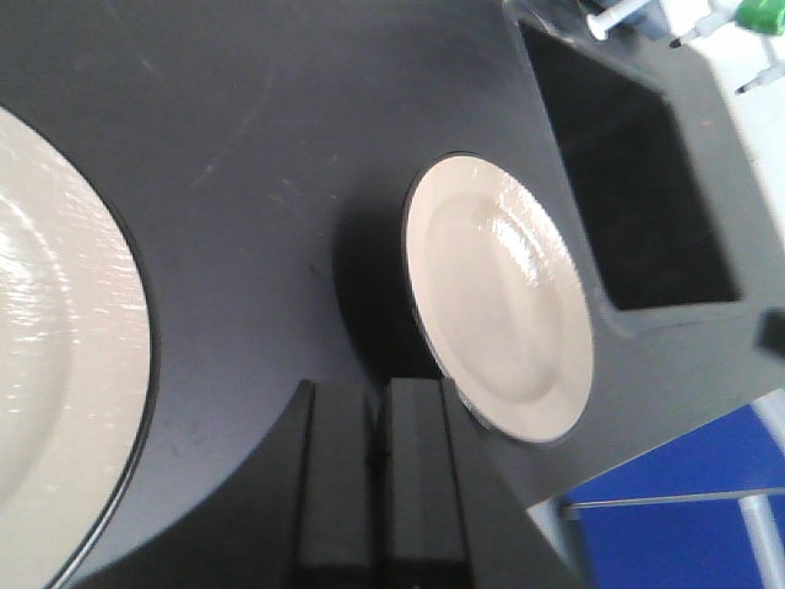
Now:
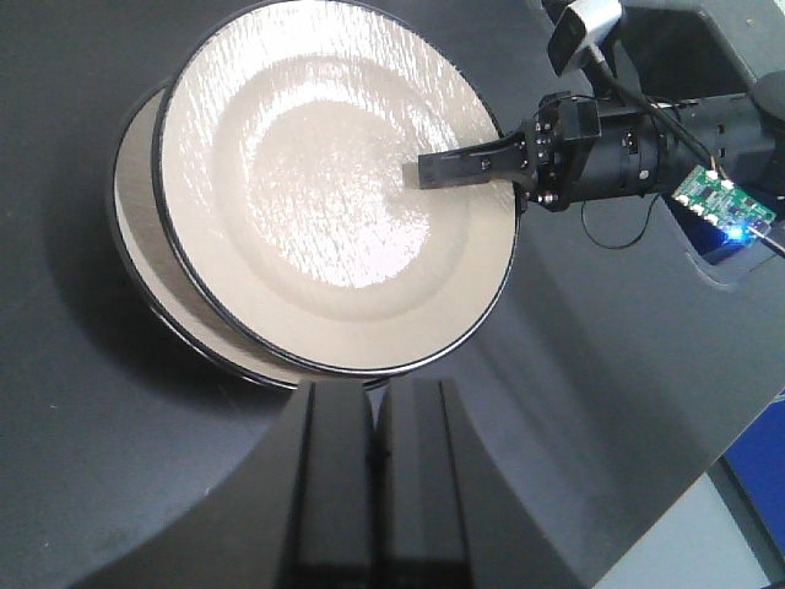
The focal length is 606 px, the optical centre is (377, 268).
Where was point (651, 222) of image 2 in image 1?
hidden
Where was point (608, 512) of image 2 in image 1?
hidden
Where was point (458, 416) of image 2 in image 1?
on the gripper
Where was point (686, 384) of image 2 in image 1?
hidden
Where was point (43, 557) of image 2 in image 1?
out of view
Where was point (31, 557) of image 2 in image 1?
out of view
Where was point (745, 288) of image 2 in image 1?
[643, 344]
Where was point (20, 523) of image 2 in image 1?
out of view
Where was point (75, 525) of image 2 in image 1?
out of view
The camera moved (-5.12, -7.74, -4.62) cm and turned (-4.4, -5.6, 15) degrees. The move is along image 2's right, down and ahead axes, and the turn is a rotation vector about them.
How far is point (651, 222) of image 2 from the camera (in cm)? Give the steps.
Match in image 1: hidden, so can't triangulate
Estimated depth ≈ 66.2 cm
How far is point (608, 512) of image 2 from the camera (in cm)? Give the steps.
Match in image 1: hidden, so can't triangulate
Estimated depth ≈ 45.0 cm
